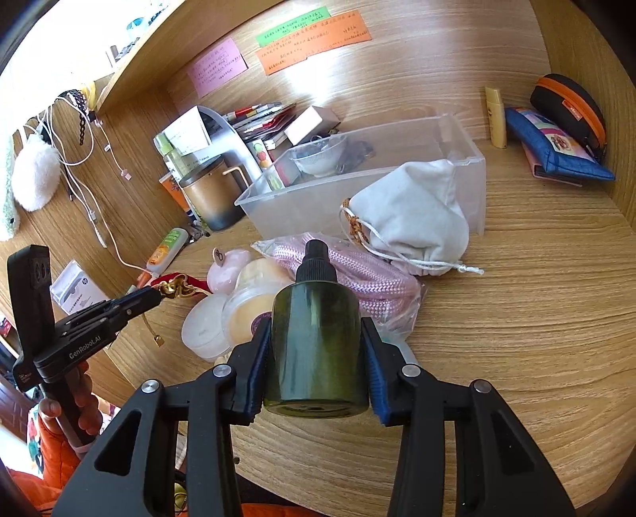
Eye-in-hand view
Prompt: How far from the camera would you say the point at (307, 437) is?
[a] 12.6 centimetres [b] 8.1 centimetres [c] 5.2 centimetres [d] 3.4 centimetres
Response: [a] 12.6 centimetres

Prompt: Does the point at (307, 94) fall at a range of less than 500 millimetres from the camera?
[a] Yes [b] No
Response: [a] Yes

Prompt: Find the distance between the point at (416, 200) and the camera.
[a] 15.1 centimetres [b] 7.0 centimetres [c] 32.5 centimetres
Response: [a] 15.1 centimetres

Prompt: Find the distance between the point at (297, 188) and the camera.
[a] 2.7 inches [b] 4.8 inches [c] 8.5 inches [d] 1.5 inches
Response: [c] 8.5 inches

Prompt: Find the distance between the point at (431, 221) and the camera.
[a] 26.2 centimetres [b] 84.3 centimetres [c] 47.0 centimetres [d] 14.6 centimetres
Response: [d] 14.6 centimetres

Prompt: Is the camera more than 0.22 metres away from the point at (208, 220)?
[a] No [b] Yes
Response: [b] Yes

